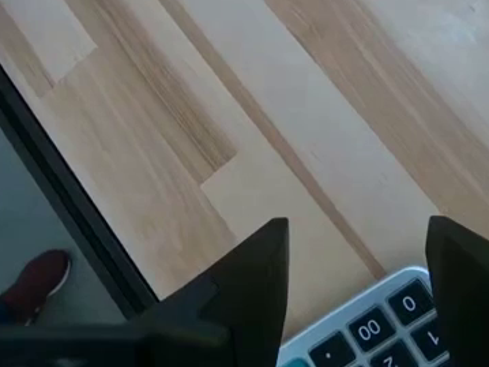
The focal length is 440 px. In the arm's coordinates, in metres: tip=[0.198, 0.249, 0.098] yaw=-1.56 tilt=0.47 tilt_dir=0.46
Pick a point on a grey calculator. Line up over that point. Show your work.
Grey calculator: at (369, 341)
Going straight down, the gripper lands at: (382, 210)
Offset right in the picture ~ -0.005 m
Offset up in the picture ~ -0.057 m
Picture right, in the arm's axes = (cos(yaw), sin(yaw)) = (cos(-1.56), sin(-1.56)) = (0.011, -1.000)
Picture up, in the arm's axes = (-sin(yaw), cos(yaw)) = (1.000, 0.011)
Move = offset right * picture right + offset up * picture up = -0.005 * (0.011, -1.000) + (-0.057) * (1.000, 0.011) = (-0.057, 0.004) m
New position = tip + move = (0.198, 0.249) + (-0.057, 0.004) = (0.141, 0.253) m
Distance to move = sqrt((-0.057)**2 + 0.004**2) = 0.057 m
Lined up before moving (within 0.02 m)? 0.057 >= 0.02, so no
